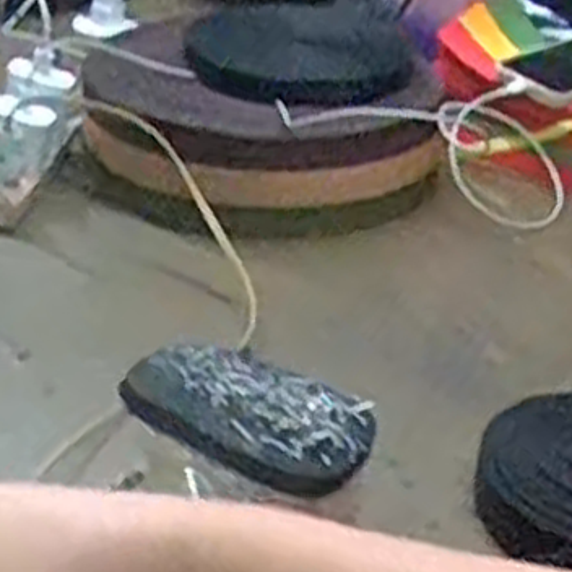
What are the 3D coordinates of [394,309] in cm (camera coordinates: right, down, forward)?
(6.8, 1.5, 74.1)

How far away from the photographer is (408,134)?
804mm

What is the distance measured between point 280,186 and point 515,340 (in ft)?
0.60

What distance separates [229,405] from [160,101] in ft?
1.43

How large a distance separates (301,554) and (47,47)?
61.0 cm

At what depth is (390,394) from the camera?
0.68 meters

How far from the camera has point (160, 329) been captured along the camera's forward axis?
0.70 m

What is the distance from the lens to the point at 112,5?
1121 mm

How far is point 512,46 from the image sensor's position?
943mm

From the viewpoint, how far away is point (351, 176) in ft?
2.56

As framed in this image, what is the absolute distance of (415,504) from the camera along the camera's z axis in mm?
585

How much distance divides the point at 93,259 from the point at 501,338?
0.27m

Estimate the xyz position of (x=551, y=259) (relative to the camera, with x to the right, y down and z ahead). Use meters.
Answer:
(0.183, -0.018, 0.806)

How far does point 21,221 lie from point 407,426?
30.9 centimetres

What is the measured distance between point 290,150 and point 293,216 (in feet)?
0.16

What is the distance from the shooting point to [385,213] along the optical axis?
79.1 centimetres

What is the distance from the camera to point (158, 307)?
72.5cm

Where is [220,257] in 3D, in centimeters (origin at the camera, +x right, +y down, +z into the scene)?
(-4.2, -1.8, 76.4)
